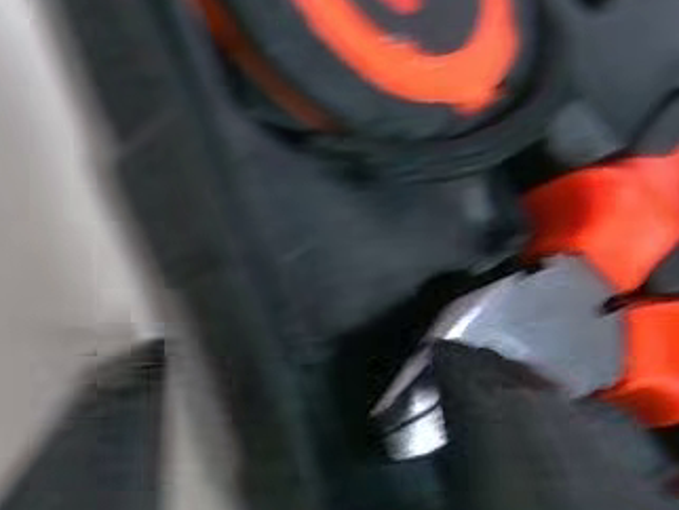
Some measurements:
Prompt: Distance from camera to the surface at x=182, y=49: does it exceed 0.056m? Yes or no?
Response: yes

Prompt: Estimate the distance between the camera and the surface at x=342, y=129. Round it.
Response: 0.10m

Prompt: Is it the surface at x=374, y=409 or the surface at x=515, y=148 that's farther from the camera?
Response: the surface at x=515, y=148

Prompt: From the camera, how far is the surface at x=91, y=79? Round it.
Response: 0.11m

Prompt: For this image, is the surface at x=30, y=323 less than 0.21m away from the camera? Yes or no?
Response: yes

